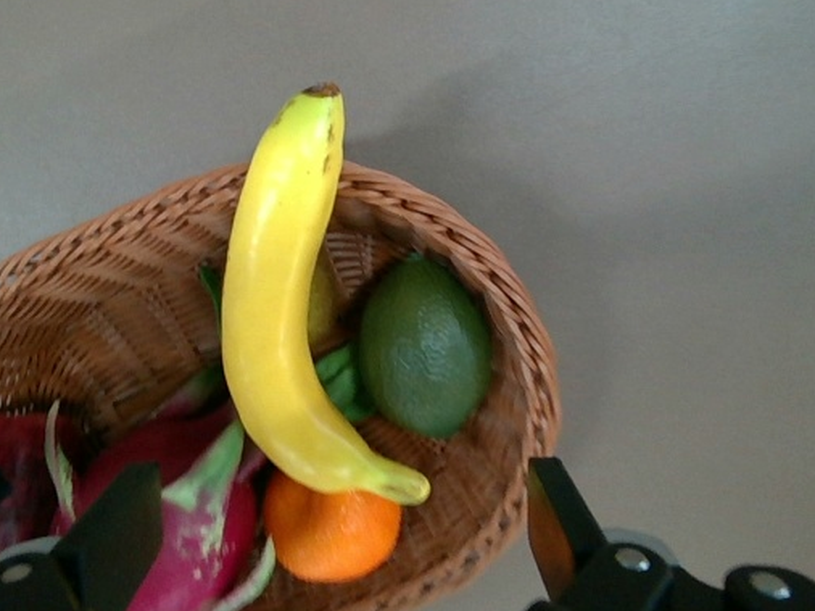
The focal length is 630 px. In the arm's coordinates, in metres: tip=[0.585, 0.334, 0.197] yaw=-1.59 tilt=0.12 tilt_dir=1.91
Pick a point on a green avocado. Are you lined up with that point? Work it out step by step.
Green avocado: at (424, 345)
Going straight down, the gripper lands at: (391, 329)
Offset right in the image ≈ 0.015 m
Offset up in the image ≈ -0.007 m
Image right, in the arm's axes = (cos(yaw), sin(yaw)) = (cos(-1.59), sin(-1.59)) = (-0.019, -1.000)
Image up, in the arm's axes = (-sin(yaw), cos(yaw)) = (1.000, -0.019)
Move = offset right × image right + offset up × image up = 0.015 × (-0.019, -1.000) + (-0.007) × (1.000, -0.019) = (-0.007, -0.015) m
Target = tip + move = (0.585, 0.334) + (-0.007, -0.015) = (0.578, 0.319) m
Length of the move = √((-0.007)² + (-0.015)²) = 0.017 m
Lined up (within 0.02 m)? 0.017 < 0.02, so yes
